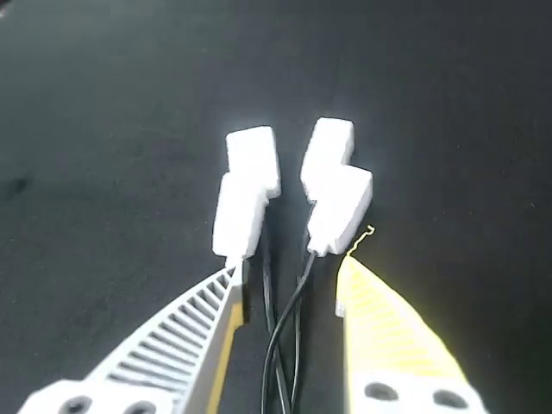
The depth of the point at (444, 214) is 0.230 metres.
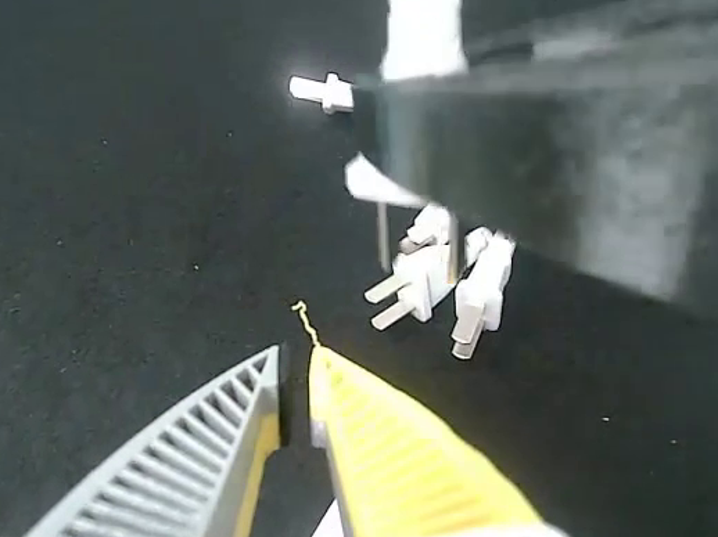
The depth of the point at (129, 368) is 0.218 metres.
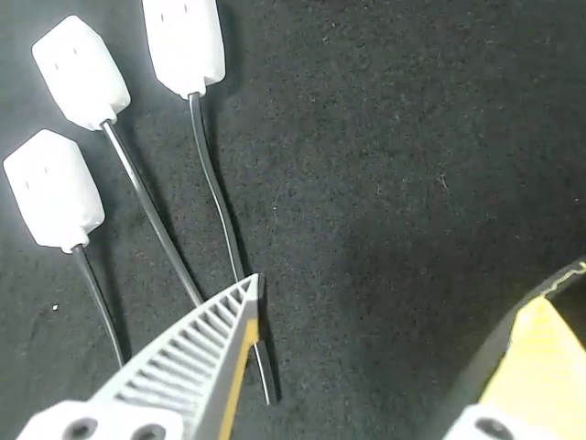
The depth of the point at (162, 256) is 0.181 metres.
